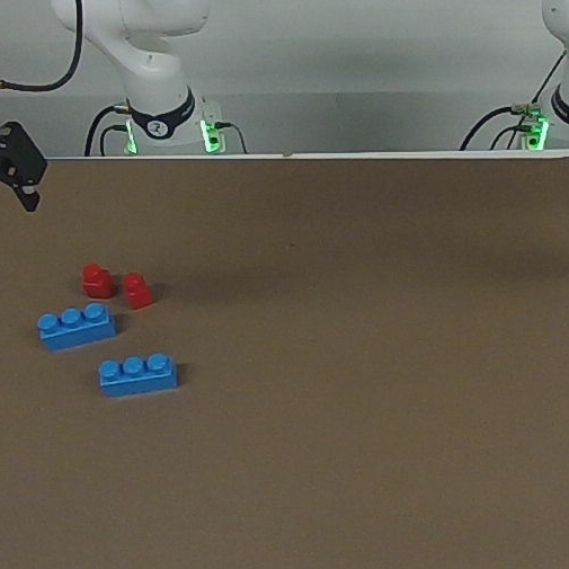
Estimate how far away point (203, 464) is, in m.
0.906
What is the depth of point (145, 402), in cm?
95.9
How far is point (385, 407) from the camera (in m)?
0.963
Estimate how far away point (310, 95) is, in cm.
190.8
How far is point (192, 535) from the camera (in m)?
0.856
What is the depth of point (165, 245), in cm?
112.1
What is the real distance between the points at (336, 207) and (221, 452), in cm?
45.8
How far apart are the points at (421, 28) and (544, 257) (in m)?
0.897
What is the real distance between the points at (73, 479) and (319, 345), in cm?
36.9
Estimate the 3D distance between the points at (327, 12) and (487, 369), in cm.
109.8
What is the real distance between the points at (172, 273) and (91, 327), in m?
0.152
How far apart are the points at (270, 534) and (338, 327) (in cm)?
31.4
